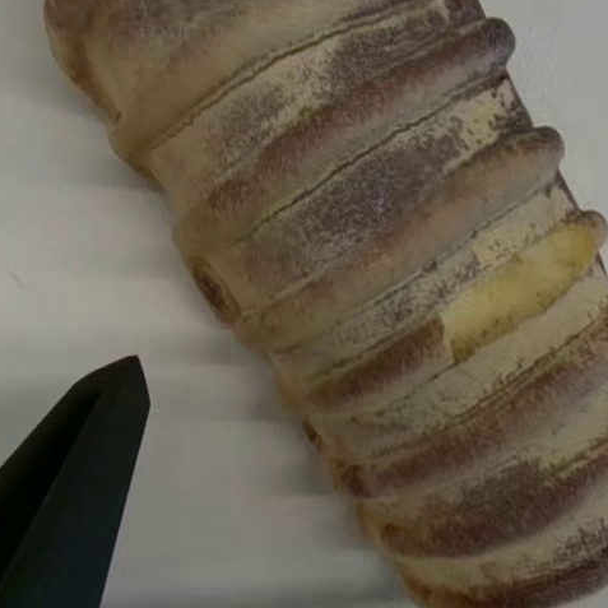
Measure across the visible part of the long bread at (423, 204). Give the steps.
Actual span ≈ 6.2 cm
Opposite edges: (228, 327), (547, 127)
Span in the image = sqrt((547 - 228)^2 + (327 - 127)^2) = 377 px
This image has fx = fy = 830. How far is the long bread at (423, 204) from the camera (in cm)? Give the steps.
Depth = focal length * actual span / span in the image = 830 * 6.2 / 377 = 13.6 cm
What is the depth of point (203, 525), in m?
0.159
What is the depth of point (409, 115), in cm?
12.4
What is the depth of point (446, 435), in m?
0.131
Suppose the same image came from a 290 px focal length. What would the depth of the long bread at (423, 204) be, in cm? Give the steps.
Depth = focal length * actual span / span in the image = 290 * 6.2 / 377 = 4.8 cm
